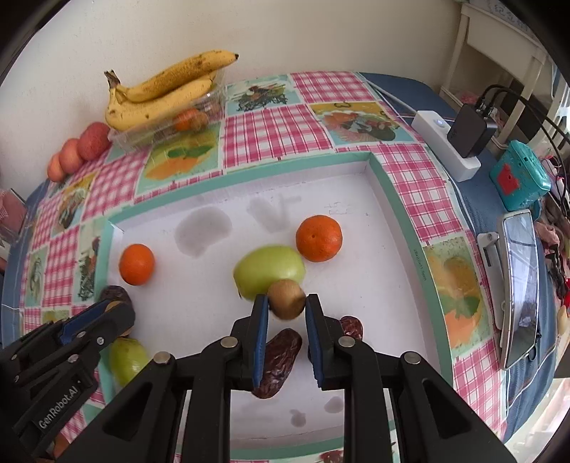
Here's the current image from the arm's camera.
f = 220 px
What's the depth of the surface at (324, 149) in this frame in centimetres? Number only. 22.0
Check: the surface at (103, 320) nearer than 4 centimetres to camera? No.
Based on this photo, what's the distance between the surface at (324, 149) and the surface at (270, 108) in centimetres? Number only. 13.0
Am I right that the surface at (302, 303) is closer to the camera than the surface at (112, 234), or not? Yes.
